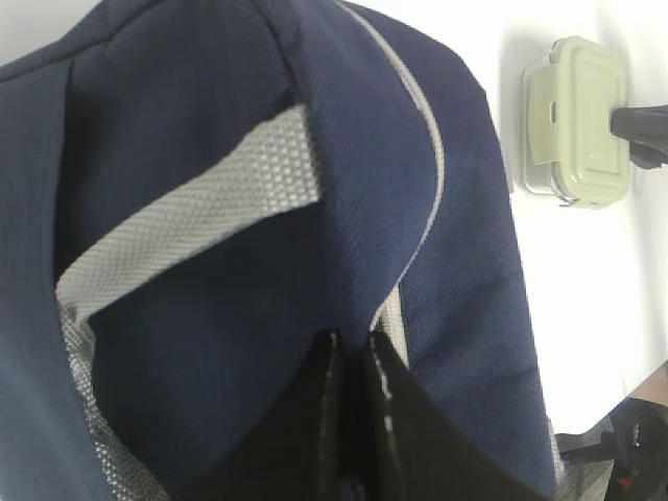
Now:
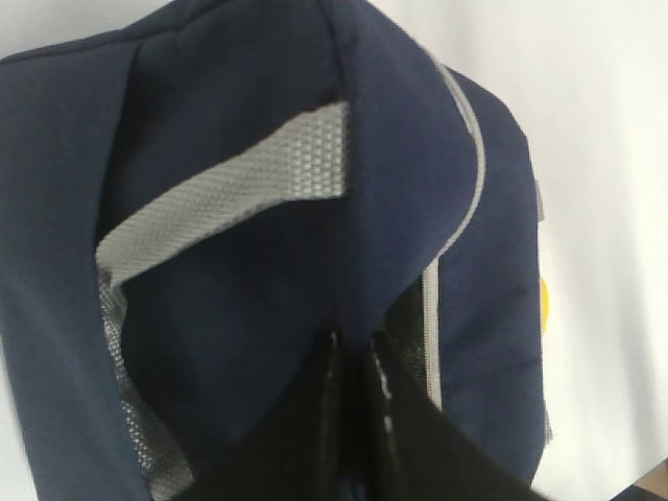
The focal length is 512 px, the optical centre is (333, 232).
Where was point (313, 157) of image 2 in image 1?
moved
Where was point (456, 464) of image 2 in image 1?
on the gripper
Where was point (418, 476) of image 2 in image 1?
on the gripper
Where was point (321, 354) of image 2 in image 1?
on the gripper
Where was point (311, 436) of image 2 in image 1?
on the gripper
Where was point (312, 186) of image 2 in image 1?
moved
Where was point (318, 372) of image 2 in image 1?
on the gripper
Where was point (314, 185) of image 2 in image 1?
moved
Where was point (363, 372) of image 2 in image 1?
on the gripper
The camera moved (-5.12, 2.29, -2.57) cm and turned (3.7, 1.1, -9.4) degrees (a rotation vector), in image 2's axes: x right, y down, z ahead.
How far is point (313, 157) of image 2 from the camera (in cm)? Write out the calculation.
Match in image 1: it moved, so can't triangulate
Depth ~ 9.6 cm
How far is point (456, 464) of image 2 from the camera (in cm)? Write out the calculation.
Match in image 1: it moves with the camera, so can't triangulate
Depth ~ 6.8 cm
